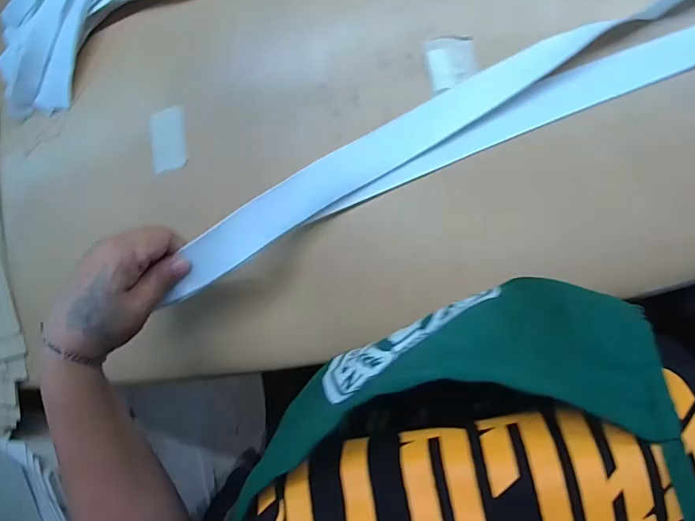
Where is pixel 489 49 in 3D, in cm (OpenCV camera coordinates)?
(10.0, -15.4, 32.0)

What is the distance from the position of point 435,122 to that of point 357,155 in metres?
0.059

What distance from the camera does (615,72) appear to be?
11.44 inches

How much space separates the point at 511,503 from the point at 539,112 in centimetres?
25.2

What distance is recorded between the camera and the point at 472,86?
318 millimetres

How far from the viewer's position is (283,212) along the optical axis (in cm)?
33.6

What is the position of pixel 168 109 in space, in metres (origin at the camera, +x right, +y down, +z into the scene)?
(-0.159, -0.125, 0.389)

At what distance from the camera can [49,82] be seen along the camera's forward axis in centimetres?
40.4

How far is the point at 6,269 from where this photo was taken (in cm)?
45.7

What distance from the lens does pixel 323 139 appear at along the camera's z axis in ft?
1.178

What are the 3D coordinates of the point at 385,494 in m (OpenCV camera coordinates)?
(0.012, 0.095, 0.182)

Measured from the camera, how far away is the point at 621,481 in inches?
6.07

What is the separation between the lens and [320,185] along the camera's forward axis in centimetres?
33.6

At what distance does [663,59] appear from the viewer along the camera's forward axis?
0.278 m
